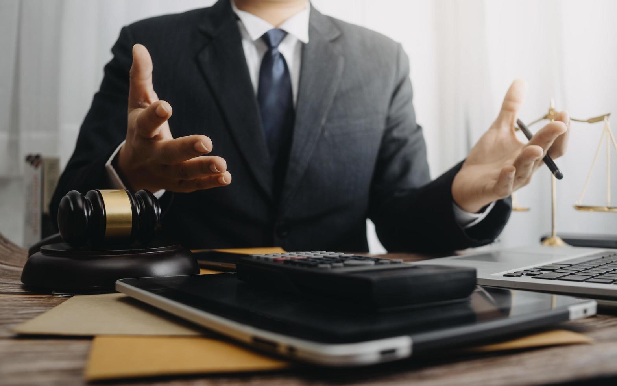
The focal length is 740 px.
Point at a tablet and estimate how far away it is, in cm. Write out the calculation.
Pixel: (349, 325)
Edge pixels: (116, 288), (593, 314)
Size in the image = √((593 - 116)² + (314 - 288)²) = 478 px
Real size ≈ 27.0 cm
Distance = focal length · real size / size in the image = 740 · 27.0 / 478 = 41.8 cm
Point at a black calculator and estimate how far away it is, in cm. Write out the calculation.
Pixel: (358, 278)
Edge pixels: (237, 269), (472, 288)
Size in the image = √((472 - 237)² + (288 - 269)²) = 236 px
Real size ≈ 14.4 cm
Distance = focal length · real size / size in the image = 740 · 14.4 / 236 = 45.2 cm
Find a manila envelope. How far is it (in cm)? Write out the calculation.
Pixel: (236, 355)
Edge pixels: (88, 359), (592, 341)
Size in the image = √((592 - 88)² + (359 - 341)²) = 504 px
Real size ≈ 26.9 cm
Distance = focal length · real size / size in the image = 740 · 26.9 / 504 = 39.5 cm
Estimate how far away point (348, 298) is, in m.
0.429
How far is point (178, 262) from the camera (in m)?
0.596
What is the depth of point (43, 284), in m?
0.566
